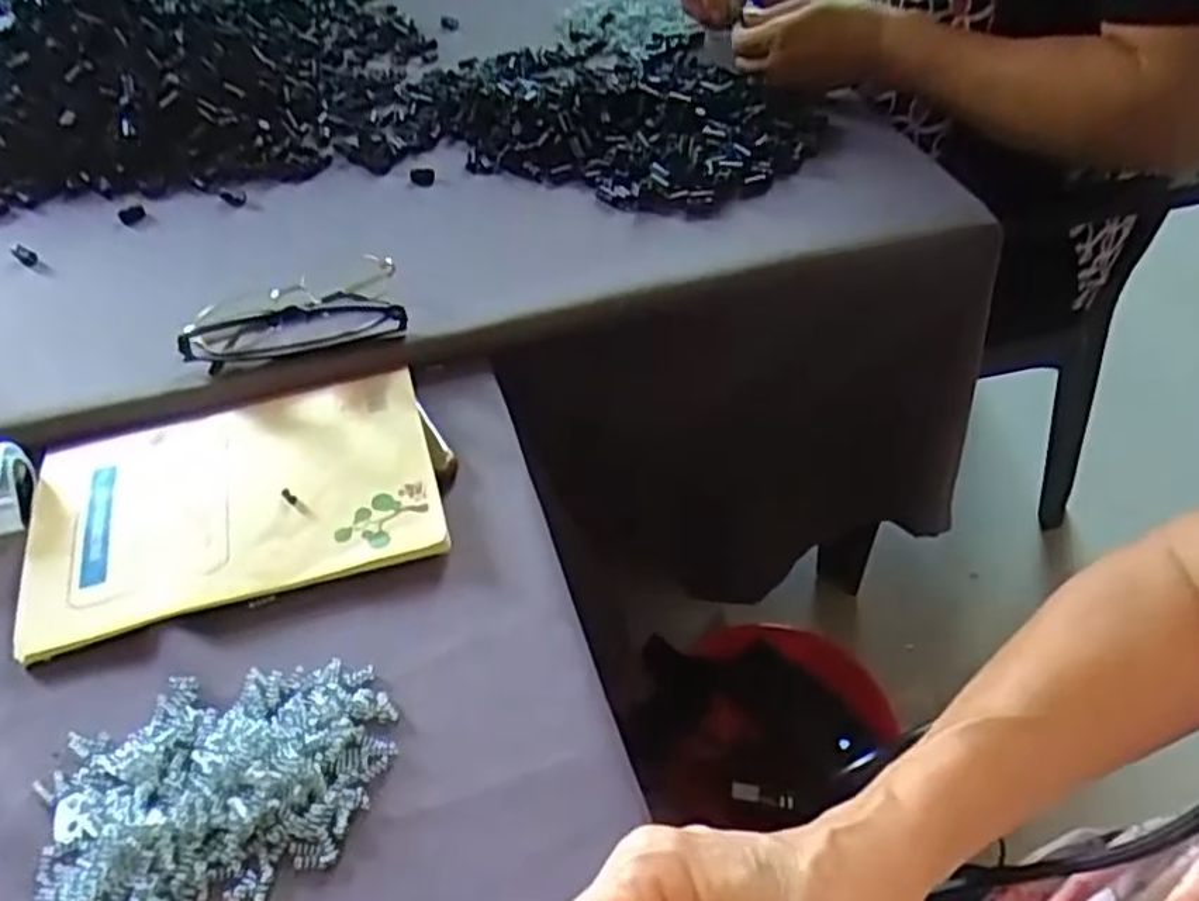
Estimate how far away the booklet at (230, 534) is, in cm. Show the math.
Edge pixels: (22, 566), (432, 455)
Actual size ≈ 22.9 cm
Size in pixels = √((432 − 22)² + (566 − 455)²) = 425 px
Focal length ≈ 850 px
Distance = focal length × actual size / size in pixels = 850 × 22.9 / 425 = 45.8 cm
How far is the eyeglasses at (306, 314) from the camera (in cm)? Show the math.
Edge pixels: (178, 353), (404, 306)
Actual size ≈ 14.3 cm
Size in pixels = √((404 − 178)² + (353 − 306)²) = 231 px
Distance = focal length × actual size / size in pixels = 850 × 14.3 / 231 = 52.6 cm
